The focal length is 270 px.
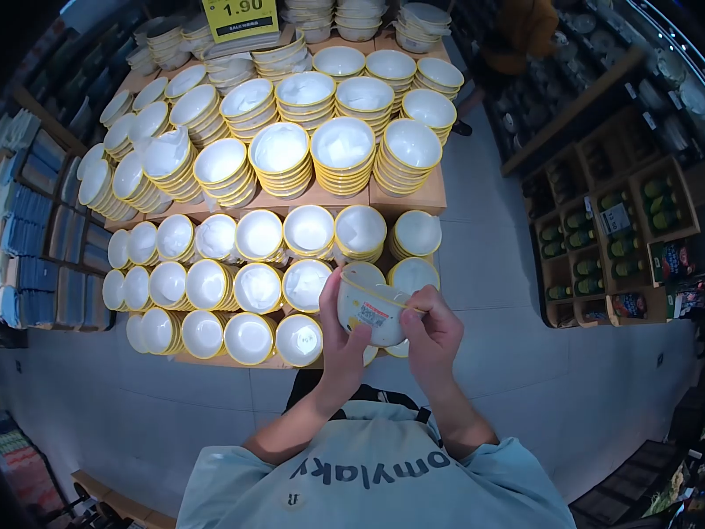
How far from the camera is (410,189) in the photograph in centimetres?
54.9

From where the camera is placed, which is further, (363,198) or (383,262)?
(383,262)

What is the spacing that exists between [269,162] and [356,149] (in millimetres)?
178

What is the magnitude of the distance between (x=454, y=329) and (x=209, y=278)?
0.579m

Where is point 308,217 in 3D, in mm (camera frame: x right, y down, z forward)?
(-116, -122, 691)

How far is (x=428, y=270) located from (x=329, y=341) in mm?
386

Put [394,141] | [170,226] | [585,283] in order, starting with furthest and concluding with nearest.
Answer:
[585,283], [170,226], [394,141]

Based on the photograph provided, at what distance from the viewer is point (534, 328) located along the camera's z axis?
1.713 meters

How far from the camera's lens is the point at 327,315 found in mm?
324

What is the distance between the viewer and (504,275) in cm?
180.1

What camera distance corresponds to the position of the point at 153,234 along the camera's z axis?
22.64 inches

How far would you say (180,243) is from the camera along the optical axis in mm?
634

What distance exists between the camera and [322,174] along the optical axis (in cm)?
54.3

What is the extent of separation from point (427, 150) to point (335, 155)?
18.3cm

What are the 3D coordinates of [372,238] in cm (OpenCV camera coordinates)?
(4.8, -6.3, 65.1)

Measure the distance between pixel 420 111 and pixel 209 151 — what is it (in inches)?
18.68

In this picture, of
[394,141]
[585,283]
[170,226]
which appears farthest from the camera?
[585,283]

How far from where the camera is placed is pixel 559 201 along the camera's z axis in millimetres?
1449

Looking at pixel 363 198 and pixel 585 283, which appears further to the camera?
pixel 585 283

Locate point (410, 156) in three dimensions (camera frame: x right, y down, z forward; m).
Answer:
(0.119, -0.229, 0.527)

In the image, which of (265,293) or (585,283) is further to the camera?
(585,283)

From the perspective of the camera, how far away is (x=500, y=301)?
1.873 m

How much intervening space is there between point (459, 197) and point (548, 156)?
81.4 centimetres
